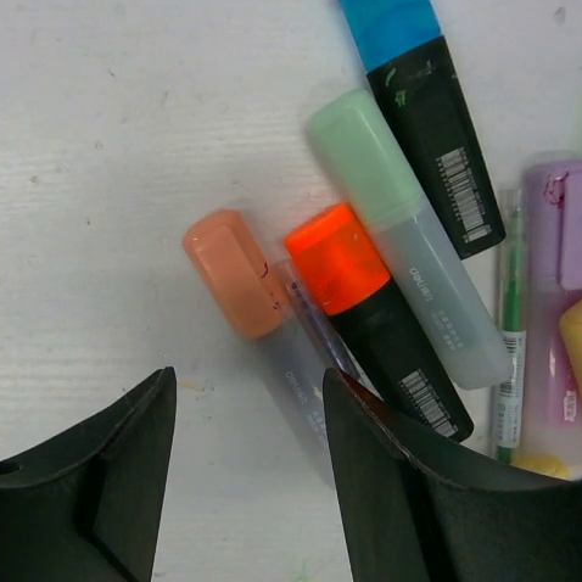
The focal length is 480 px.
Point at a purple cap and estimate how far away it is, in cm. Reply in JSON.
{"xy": [566, 191], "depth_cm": 16.6}
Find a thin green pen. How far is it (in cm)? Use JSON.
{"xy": [515, 246], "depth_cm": 17.7}
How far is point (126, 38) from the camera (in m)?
0.166
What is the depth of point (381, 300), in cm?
16.8
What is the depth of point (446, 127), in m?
0.161
